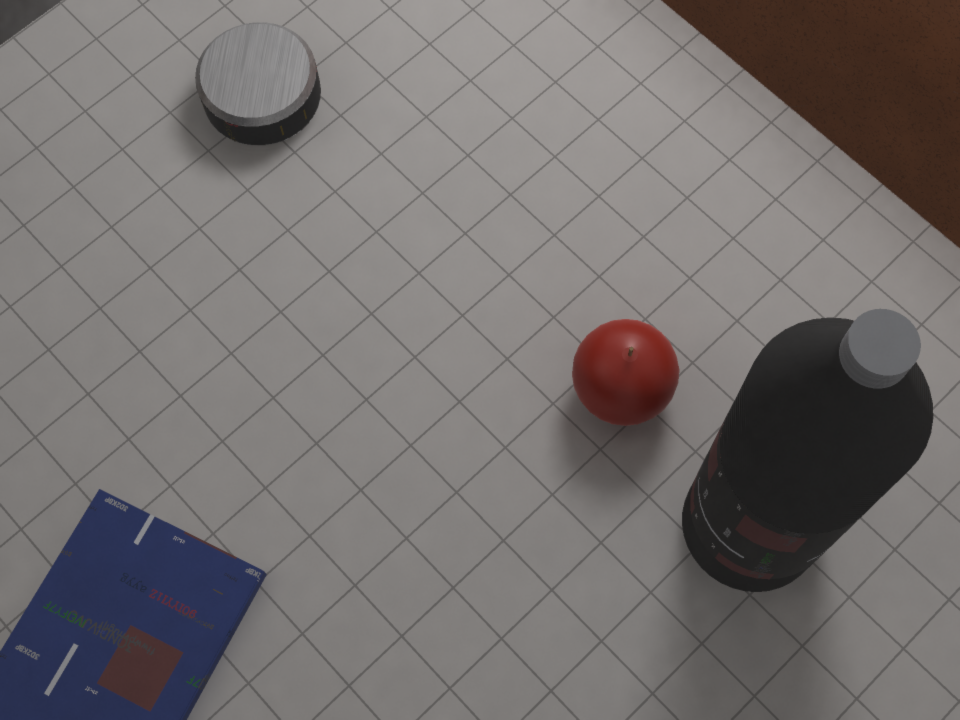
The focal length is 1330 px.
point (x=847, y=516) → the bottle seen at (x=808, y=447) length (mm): 76
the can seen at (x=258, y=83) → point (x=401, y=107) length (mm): 103
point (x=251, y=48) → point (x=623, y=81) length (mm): 267
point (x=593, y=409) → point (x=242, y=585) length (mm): 244
